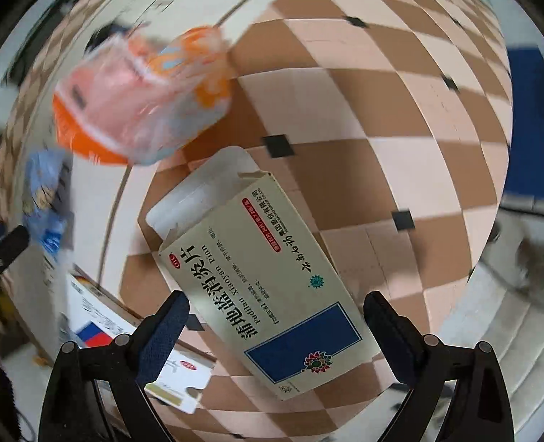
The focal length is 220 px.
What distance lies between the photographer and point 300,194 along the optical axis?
11.3 cm

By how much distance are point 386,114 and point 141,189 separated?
0.15 meters

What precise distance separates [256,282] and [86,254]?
143 mm

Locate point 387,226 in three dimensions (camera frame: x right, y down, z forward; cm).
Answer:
(6.4, 0.2, 11.0)

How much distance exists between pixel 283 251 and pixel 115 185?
0.394 ft

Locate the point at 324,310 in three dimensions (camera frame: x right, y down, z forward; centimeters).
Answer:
(2.2, 3.8, 8.7)

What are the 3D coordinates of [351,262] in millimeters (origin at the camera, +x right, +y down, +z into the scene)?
(44, 23, 114)

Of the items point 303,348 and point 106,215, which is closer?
point 303,348

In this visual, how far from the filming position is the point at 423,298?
111mm

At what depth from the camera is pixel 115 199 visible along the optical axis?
0.396 ft

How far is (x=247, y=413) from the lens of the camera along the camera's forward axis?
0.13 meters

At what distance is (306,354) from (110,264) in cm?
14.1

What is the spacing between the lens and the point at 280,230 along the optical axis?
8.5cm

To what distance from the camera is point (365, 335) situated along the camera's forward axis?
0.09 metres

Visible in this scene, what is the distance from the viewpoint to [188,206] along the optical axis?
0.12m

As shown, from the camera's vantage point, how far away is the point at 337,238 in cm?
11.4

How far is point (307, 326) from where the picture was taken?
0.09m

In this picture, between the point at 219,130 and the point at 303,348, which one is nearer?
the point at 303,348

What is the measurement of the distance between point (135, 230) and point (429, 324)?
0.683ft

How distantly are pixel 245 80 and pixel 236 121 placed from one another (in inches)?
1.06

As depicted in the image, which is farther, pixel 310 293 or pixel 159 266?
pixel 159 266
